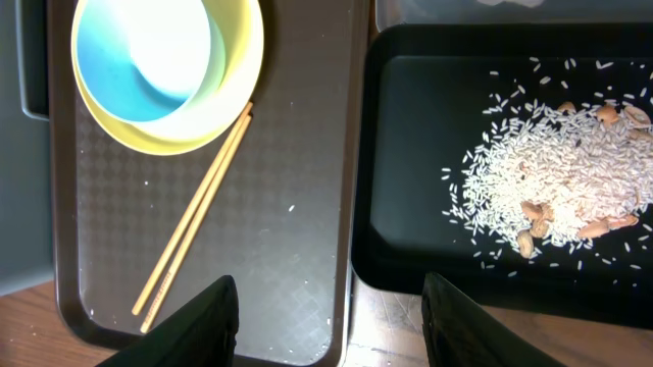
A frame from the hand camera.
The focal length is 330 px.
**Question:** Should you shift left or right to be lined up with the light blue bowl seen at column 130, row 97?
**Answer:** Measured against the claw, the light blue bowl seen at column 130, row 97 lies left.

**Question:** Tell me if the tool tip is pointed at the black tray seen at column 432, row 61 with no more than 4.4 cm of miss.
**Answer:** no

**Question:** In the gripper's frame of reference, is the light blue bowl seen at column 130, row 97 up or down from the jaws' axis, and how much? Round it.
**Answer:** In end-effector coordinates, the vertical delta from the gripper's pointing axis to the light blue bowl seen at column 130, row 97 is 2 cm up.

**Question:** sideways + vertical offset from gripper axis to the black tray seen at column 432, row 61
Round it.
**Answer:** To center the black tray seen at column 432, row 61 on the tool axis, the gripper moves 8 cm right and 5 cm up.

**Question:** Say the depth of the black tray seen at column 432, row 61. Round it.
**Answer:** The black tray seen at column 432, row 61 has a depth from the camera of 25 cm.

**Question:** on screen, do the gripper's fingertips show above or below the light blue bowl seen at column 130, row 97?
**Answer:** The gripper's fingertips appear below the light blue bowl seen at column 130, row 97 in the photo.

